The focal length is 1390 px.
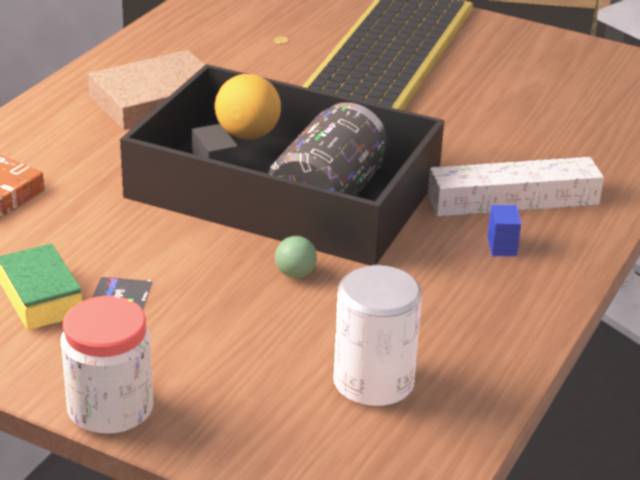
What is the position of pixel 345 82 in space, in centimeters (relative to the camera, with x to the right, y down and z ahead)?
(3.2, -19.8, 174.0)

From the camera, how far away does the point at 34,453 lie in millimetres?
2469

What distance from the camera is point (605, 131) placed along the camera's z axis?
1693 mm

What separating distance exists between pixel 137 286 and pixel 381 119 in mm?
361

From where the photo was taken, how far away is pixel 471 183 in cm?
151.1

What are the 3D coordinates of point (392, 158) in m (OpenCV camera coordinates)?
(0.083, -0.094, 1.596)

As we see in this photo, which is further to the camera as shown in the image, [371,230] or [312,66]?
[312,66]

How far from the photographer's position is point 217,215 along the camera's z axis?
1489 mm

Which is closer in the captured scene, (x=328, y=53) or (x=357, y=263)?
(x=357, y=263)

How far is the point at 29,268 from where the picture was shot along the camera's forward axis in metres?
1.357

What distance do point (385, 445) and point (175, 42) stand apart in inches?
32.33

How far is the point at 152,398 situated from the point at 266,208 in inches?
11.78

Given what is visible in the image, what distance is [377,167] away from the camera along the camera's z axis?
5.034ft

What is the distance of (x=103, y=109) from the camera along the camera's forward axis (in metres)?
1.695

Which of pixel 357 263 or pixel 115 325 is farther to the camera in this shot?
pixel 357 263

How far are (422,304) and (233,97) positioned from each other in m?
0.335

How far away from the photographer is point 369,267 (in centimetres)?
124.6
